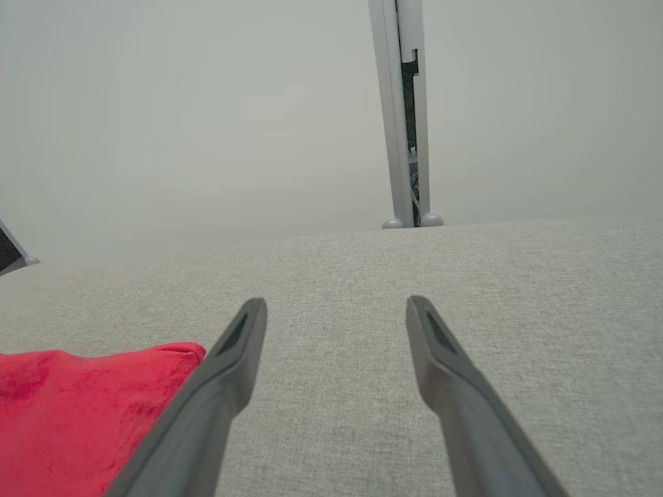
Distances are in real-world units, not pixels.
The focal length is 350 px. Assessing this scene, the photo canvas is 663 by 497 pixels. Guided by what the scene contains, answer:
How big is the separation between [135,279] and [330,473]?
0.300m

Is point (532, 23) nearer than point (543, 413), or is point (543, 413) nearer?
point (543, 413)

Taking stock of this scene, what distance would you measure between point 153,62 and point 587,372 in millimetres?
634

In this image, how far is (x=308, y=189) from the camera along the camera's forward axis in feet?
1.980

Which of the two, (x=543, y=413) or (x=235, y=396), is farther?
(x=543, y=413)

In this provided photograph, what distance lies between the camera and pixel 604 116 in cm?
44.2

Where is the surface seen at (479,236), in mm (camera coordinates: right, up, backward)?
(134, 11, -314)

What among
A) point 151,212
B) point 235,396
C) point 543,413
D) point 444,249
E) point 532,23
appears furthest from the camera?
point 151,212

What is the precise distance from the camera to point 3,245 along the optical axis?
1.215m

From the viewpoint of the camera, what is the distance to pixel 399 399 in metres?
0.180

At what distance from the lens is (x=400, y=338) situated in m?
0.217

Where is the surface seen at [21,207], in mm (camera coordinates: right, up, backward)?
(-688, 92, -739)

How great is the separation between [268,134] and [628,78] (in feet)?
1.612

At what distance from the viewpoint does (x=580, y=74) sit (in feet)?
1.379

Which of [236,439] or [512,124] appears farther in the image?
[512,124]

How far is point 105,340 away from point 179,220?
445 millimetres

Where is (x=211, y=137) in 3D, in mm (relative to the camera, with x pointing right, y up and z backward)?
(-202, 187, -575)

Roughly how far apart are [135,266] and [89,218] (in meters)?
0.456

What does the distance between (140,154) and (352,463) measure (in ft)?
2.096

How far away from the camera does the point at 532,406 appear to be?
165 millimetres

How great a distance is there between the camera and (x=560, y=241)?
28.4cm

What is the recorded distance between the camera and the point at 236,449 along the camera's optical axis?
0.571 feet

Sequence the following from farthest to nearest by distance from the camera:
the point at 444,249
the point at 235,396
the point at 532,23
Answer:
the point at 532,23, the point at 444,249, the point at 235,396
